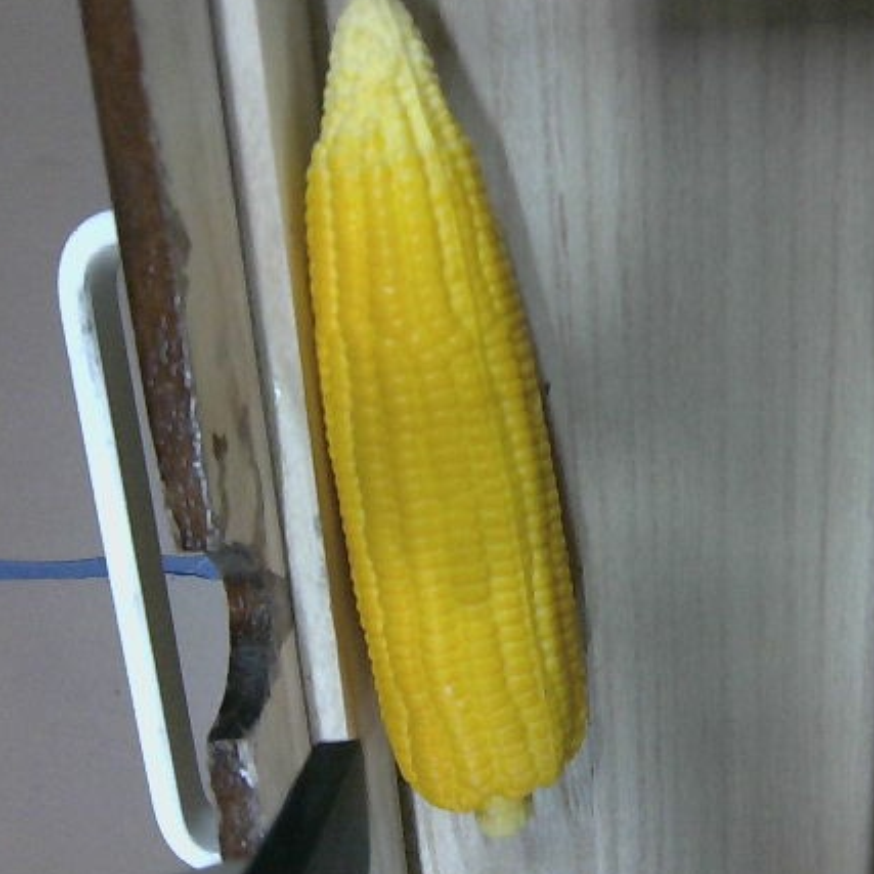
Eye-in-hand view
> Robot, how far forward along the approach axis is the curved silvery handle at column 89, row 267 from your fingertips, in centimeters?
5.6 cm.
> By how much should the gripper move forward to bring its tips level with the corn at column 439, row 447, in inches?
0.7 in.
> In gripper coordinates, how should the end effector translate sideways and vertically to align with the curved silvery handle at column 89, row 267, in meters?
Left: 0.119 m, up: 0.084 m.
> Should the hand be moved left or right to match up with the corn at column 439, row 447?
Left.
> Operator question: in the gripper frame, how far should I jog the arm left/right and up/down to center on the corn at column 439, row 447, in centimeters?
Left: 3.7 cm, up: 5.0 cm.
